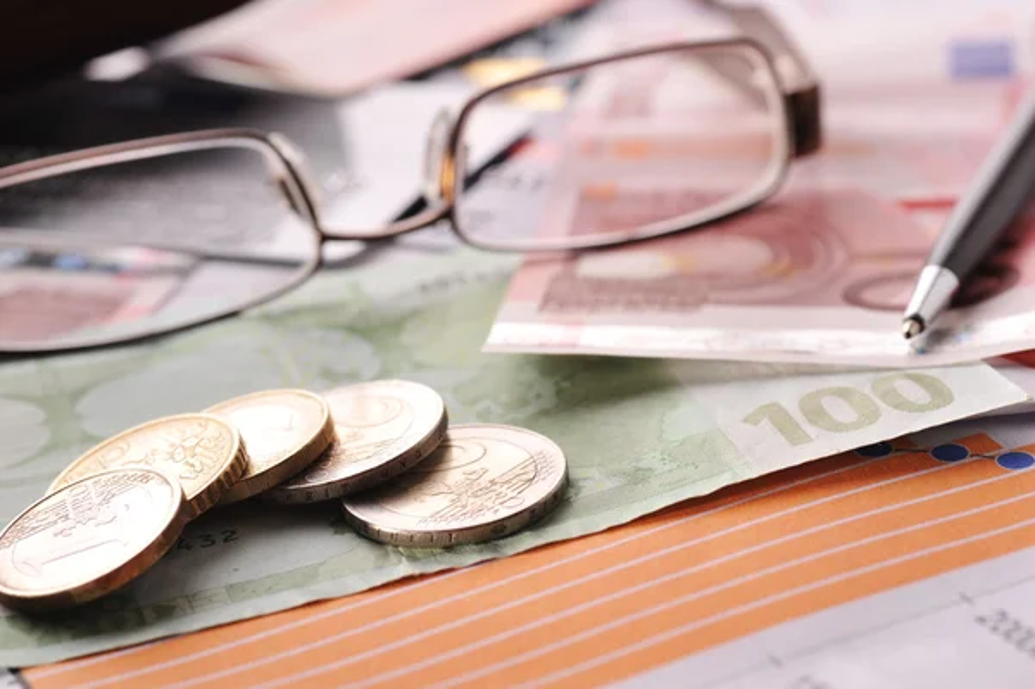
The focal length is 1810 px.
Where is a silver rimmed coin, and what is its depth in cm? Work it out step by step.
Position in the image: (466, 489)
Opposite edges: (351, 524), (563, 460)
Span in the image = √((563 - 351)² + (524 - 460)²) = 221 px
Real span ≈ 2.5 cm
Depth = focal length × real span / span in the image = 1810 × 2.5 / 221 = 20.5 cm
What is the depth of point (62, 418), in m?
0.23
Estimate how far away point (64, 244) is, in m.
0.28
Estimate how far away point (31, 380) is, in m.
0.24
